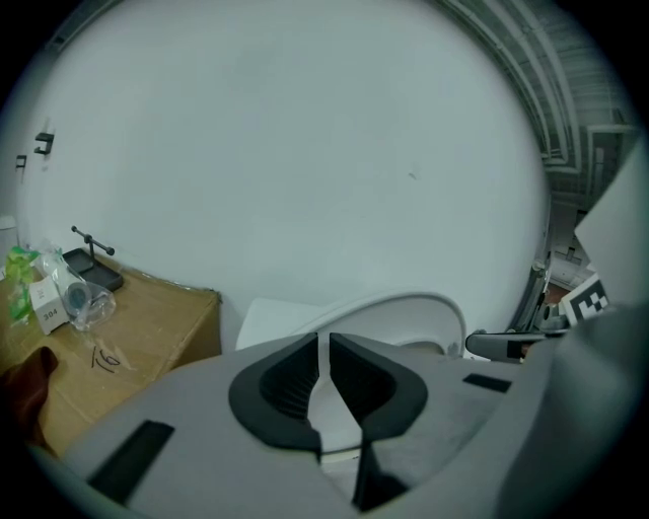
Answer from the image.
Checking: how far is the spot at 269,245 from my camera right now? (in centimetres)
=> ~30.7 centimetres
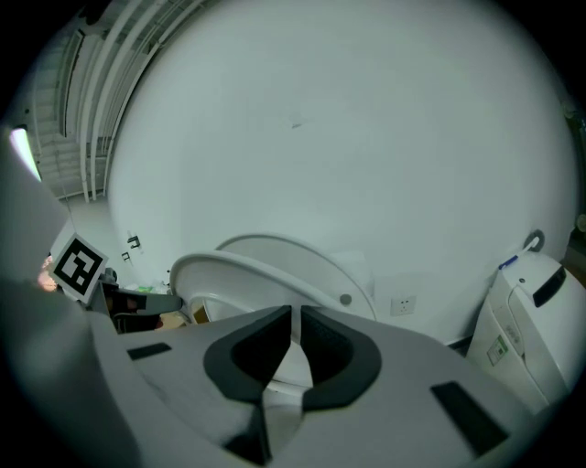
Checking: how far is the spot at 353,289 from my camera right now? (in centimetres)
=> ~15.2 centimetres
